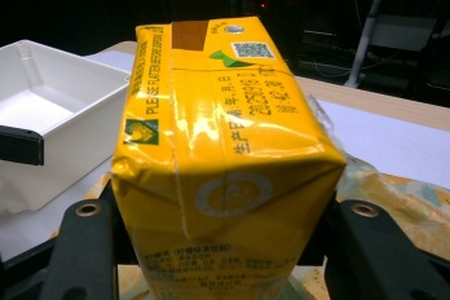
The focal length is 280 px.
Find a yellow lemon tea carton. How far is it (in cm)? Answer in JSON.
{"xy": [229, 162], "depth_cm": 5.5}
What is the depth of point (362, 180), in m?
0.174
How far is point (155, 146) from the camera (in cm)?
5.9
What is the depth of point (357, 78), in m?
1.499
